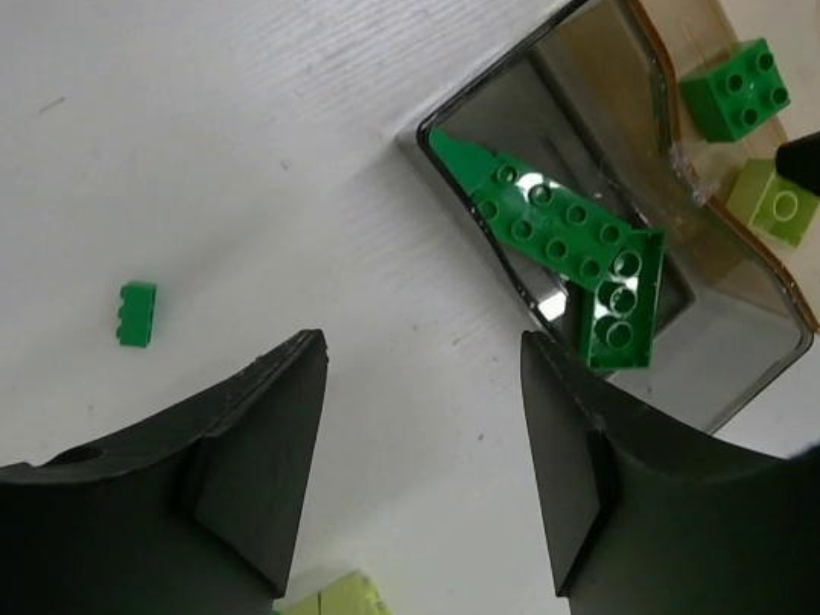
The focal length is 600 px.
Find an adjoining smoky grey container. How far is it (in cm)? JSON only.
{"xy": [571, 102], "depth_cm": 25.2}
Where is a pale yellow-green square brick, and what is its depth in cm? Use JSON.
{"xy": [352, 608], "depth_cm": 25.4}
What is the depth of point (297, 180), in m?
0.233
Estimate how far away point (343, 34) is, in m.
0.226
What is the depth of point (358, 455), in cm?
26.3
